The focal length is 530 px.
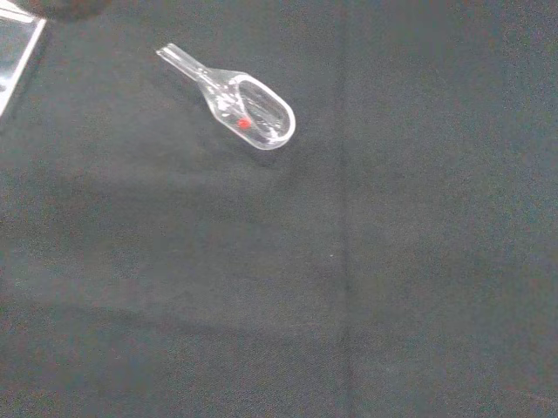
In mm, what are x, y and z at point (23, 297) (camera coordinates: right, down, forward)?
(-127, 43, 264)

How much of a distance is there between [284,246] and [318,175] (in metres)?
0.060

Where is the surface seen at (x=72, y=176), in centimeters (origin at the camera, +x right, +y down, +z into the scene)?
(-11.8, -1.9, 30.4)

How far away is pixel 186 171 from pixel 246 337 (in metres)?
0.109

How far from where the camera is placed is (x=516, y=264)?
350mm

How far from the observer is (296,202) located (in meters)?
0.332

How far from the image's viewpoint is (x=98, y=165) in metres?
0.312

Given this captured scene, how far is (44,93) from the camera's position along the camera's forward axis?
1.079ft

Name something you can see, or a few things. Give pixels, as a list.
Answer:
- small clear scoop (248,99)

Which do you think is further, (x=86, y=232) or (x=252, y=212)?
(x=252, y=212)

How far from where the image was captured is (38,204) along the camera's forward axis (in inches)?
11.44

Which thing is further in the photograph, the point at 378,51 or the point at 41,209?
the point at 378,51

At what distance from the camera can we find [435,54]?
443 mm

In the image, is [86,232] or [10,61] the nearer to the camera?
[86,232]

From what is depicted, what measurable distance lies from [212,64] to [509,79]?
251 mm

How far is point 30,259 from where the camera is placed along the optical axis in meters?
0.274

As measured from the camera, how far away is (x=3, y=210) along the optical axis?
284 millimetres
